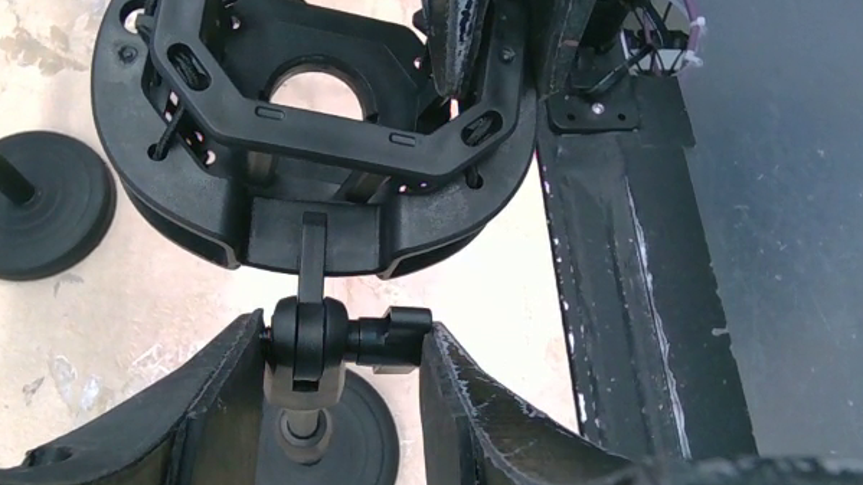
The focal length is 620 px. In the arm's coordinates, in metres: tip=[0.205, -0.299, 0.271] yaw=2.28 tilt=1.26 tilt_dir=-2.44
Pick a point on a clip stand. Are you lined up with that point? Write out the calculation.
Clip stand: at (32, 190)
Spot straight below the gripper: (342, 334)
Error right in the image ≈ -0.213 m
Error up in the image ≈ 0.156 m
Image right, in the arm's axes = (cos(yaw), sin(yaw)) = (cos(2.28), sin(2.28)) = (-0.651, 0.759)
Image up, in the arm's axes = (-sin(yaw), cos(yaw)) = (-0.759, -0.651)
Move = error right × image right + error up × image up = -0.213 × (-0.651, 0.759) + 0.156 × (-0.759, -0.651) = (0.020, -0.263) m
Goal = tip + move = (0.205, -0.299) + (0.020, -0.263) = (0.225, -0.562) m
Distance to move = √(0.020² + (-0.263)²) = 0.264 m
Lined up (within 0.02 m)? 0.264 ≥ 0.02, so no
